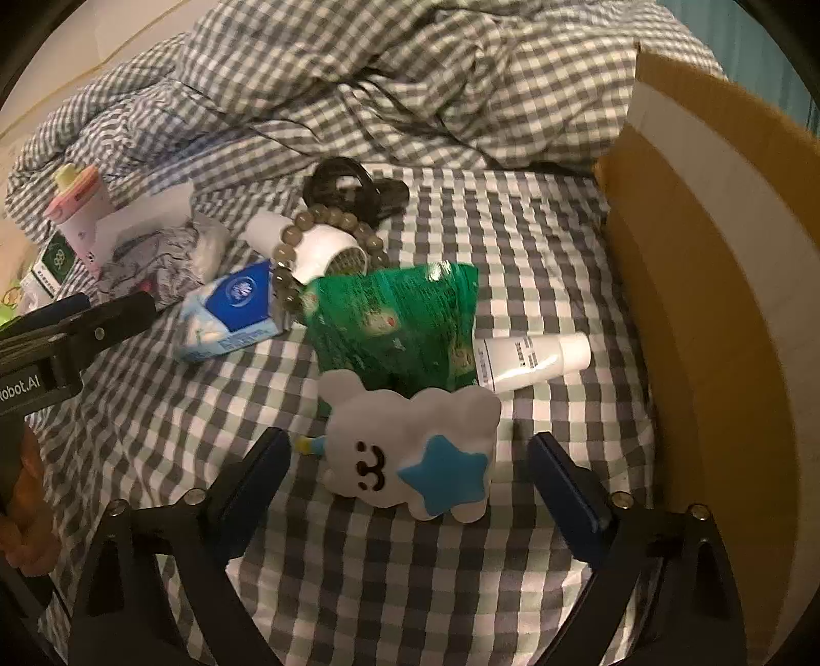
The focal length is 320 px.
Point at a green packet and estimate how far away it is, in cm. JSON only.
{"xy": [400, 327], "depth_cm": 12.9}
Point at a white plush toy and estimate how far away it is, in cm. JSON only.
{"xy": [388, 449], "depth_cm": 9.3}
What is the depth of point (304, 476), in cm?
12.5
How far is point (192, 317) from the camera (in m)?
0.157
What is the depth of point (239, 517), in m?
0.066
